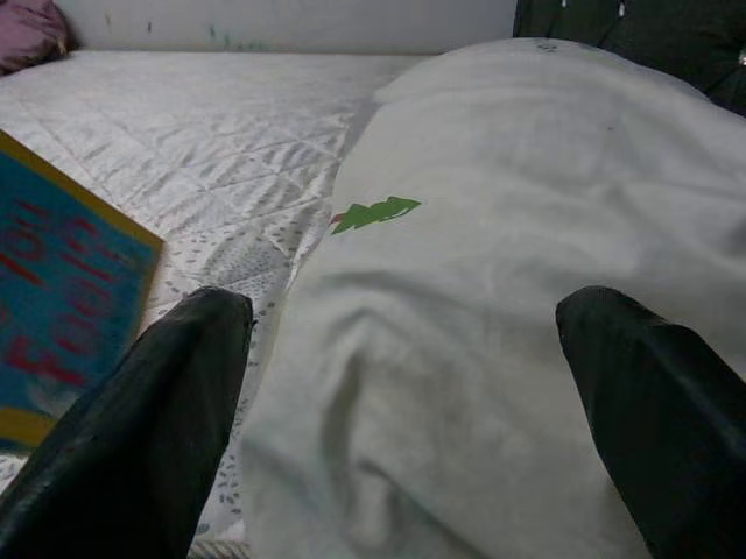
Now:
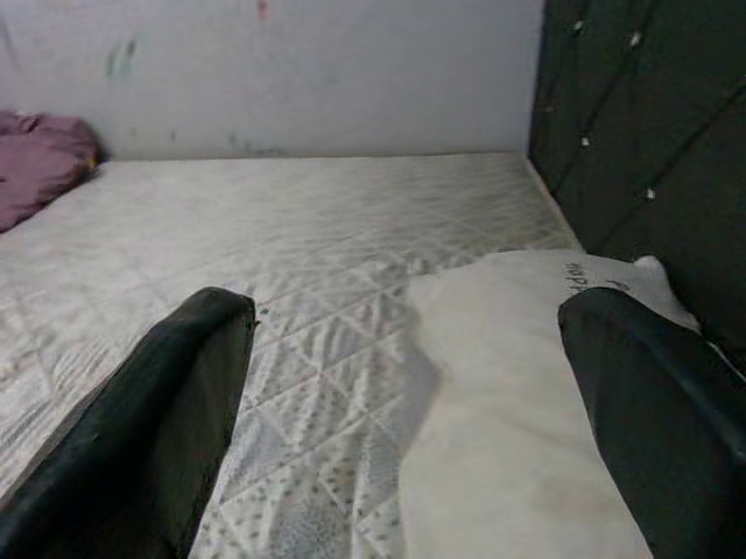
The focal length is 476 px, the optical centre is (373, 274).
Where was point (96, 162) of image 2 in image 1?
[67, 48]
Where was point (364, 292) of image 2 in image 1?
[330, 129]
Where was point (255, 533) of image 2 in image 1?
[192, 260]
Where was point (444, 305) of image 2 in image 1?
[402, 82]
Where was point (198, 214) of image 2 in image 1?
[170, 82]
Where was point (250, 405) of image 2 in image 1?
[203, 190]
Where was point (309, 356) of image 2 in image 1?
[268, 164]
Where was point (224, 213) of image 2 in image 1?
[196, 83]
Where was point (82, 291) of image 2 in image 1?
[39, 123]
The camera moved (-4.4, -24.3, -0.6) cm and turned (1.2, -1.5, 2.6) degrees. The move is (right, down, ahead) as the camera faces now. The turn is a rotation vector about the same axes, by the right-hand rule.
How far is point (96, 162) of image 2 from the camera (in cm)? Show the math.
Match in image 1: (67, 48)
Lens distortion: small
Without the rotation = (67, 48) rotated by (-1.2, 1.5, -2.6) degrees = (78, 77)
Shift in y = 77 − 162 = -85 px
Pixels from centre = 77 − 274 = -197 px
Depth = (focal length × move down − pixels from centre × move ahead) / shift = (476 × (-24.3) − (-197) × (-0.6)) / (-85) = (-11566.8 − 118.2) / (-85) = -11685 / (-85) = 137.5 cm
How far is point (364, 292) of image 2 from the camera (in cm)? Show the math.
Match in image 1: (330, 129)
Lens distortion: small
Without the rotation = (330, 129) rotated by (-1.2, 1.5, -2.6) degrees = (337, 142)
Shift in y = 142 − 292 = -150 px
Pixels from centre = 142 − 274 = -132 px
Depth = (focal length × move down − pixels from centre × move ahead) / shift = (476 × (-24.3) − (-132) × (-0.6)) / (-150) = (-11566.8 − 79.2) / (-150) = -11646 / (-150) = 77.6 cm
